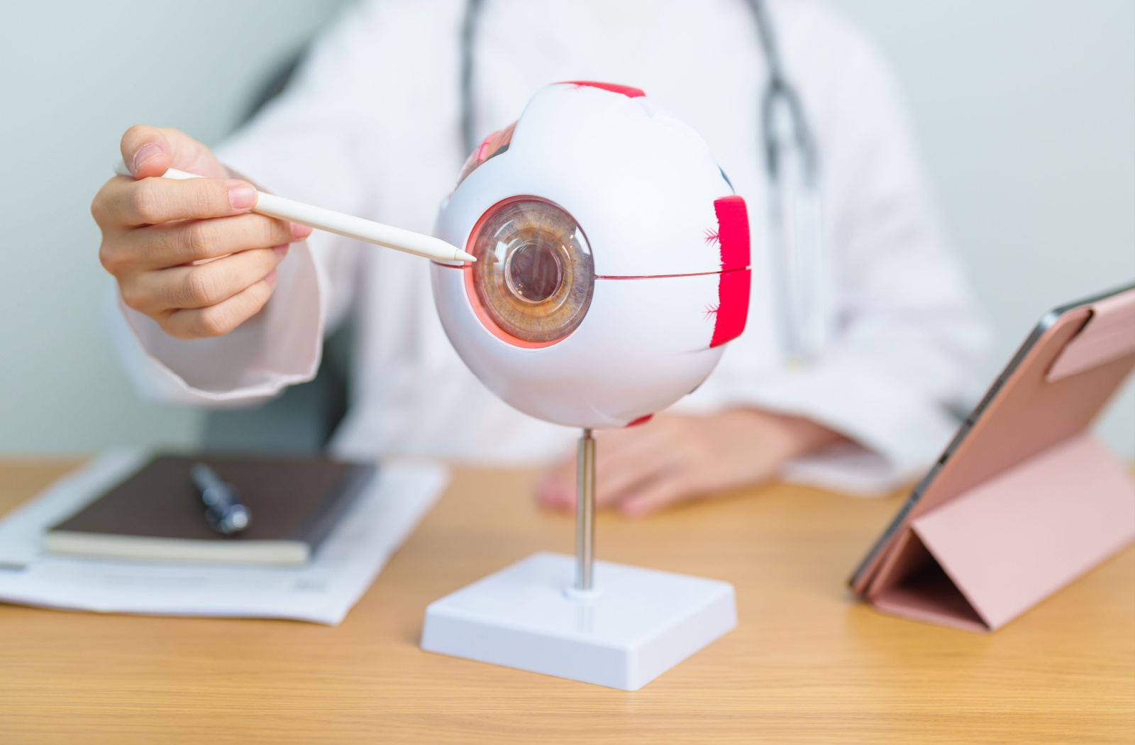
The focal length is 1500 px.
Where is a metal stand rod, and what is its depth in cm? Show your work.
Pixel: (584, 511)
Edges: (584, 588), (586, 429)
Apparent size = √((586 − 584)² + (588 − 429)²) = 159 px
Real size ≈ 7.1 cm
Distance = focal length × real size / apparent size = 1500 × 7.1 / 159 = 67.0 cm
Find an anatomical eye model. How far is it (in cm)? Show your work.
Pixel: (590, 350)
Edges: (577, 677), (599, 86)
Apparent size = √((599 − 577)² + (677 − 86)²) = 591 px
Real size ≈ 24.0 cm
Distance = focal length × real size / apparent size = 1500 × 24.0 / 591 = 60.9 cm
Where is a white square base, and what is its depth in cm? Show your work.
Pixel: (577, 625)
Edges: (425, 625), (735, 620)
Apparent size = √((735 − 425)² + (625 − 620)²) = 310 px
Real size ≈ 13.6 cm
Distance = focal length × real size / apparent size = 1500 × 13.6 / 310 = 65.8 cm
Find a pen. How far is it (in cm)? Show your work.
Pixel: (340, 221)
Edges: (115, 164), (476, 259)
Apparent size = √((476 − 115)² + (259 − 164)²) = 373 px
Real size ≈ 15.2 cm
Distance = focal length × real size / apparent size = 1500 × 15.2 / 373 = 61.1 cm
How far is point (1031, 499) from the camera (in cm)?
74.6
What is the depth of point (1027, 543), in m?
0.729
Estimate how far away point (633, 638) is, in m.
0.630
